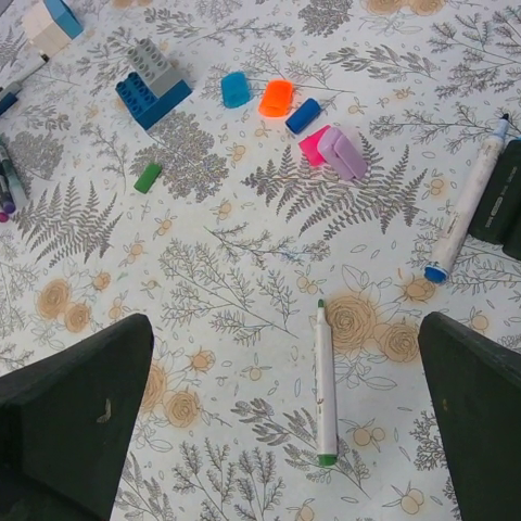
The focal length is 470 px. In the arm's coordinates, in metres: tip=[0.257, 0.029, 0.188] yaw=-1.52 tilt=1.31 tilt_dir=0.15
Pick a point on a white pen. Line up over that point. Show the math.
White pen: pixel (454, 232)
Where the gripper would land: (387, 401)
Error right in the image ≈ 0.057 m
Error up in the image ≈ 0.105 m
Image right, in the arm's axes = (cos(yaw), sin(yaw)) = (cos(-1.52), sin(-1.52)) = (0.051, -0.999)
Image up, in the arm's axes = (-sin(yaw), cos(yaw)) = (0.999, 0.051)
Move = error right * image right + error up * image up = 0.057 * (0.051, -0.999) + 0.105 * (0.999, 0.051) = (0.108, -0.052) m
Goal = tip + move = (0.257, 0.029) + (0.108, -0.052) = (0.365, -0.023) m
Length of the move = sqrt(0.108^2 + (-0.052)^2) = 0.120 m
Lined up already (within 0.02 m)? 0.120 >= 0.02, so no
